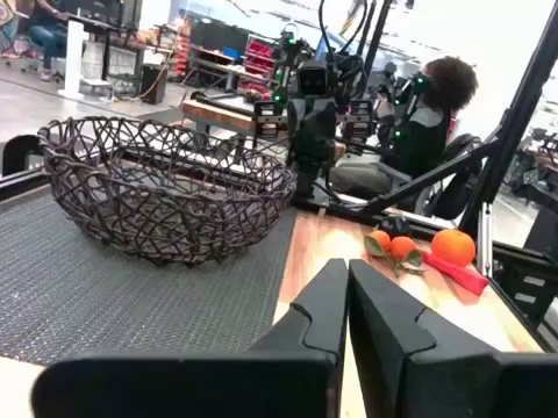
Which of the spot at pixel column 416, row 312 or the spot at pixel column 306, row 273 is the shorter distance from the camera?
spot at pixel column 416, row 312

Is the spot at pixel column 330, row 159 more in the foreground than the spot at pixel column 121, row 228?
no

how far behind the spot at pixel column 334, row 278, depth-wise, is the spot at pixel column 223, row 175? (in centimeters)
68.3

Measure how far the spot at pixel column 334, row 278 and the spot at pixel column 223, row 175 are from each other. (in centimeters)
69.9

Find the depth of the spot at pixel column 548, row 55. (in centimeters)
62.7

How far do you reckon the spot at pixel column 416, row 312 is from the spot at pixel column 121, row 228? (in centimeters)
40.3

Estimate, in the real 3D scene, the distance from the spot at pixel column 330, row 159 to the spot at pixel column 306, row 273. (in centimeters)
30.7

